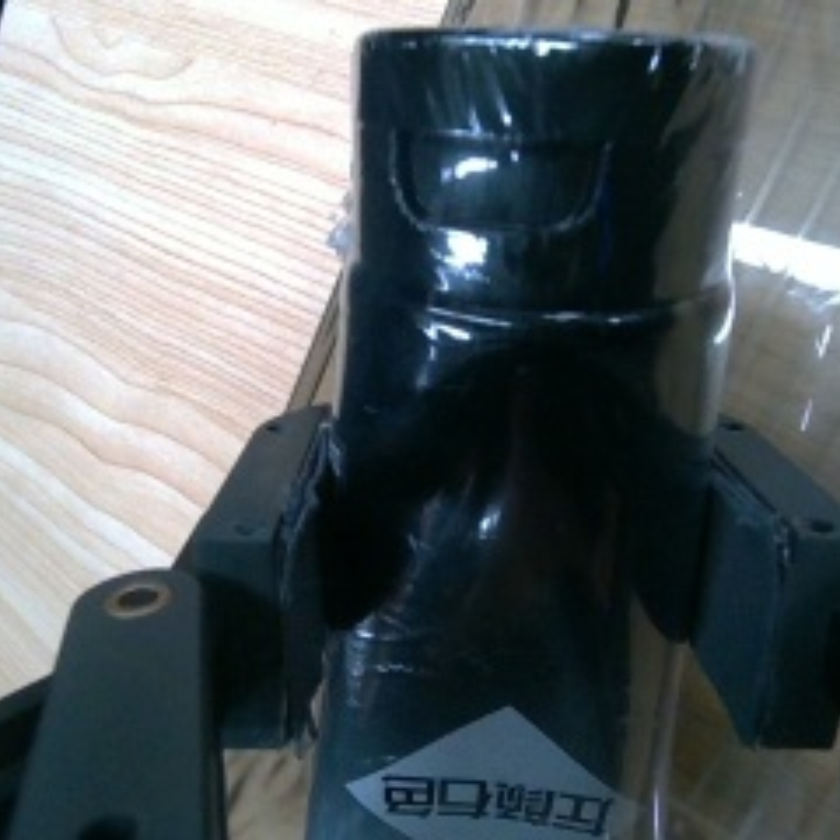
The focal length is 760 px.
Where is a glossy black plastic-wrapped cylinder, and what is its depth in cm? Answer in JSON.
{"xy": [540, 288], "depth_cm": 6.8}
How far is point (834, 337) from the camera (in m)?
0.142
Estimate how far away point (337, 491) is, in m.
0.084
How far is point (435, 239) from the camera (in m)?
0.069
